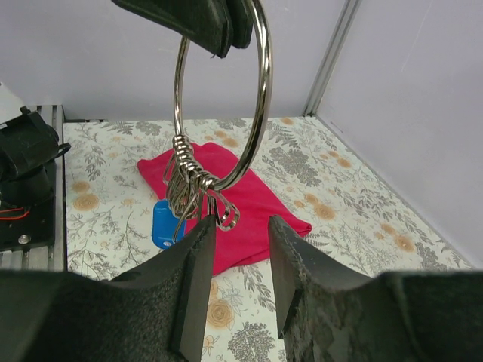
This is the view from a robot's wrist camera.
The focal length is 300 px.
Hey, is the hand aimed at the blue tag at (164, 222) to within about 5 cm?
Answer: no
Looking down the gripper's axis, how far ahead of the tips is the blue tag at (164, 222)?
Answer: roughly 24 mm
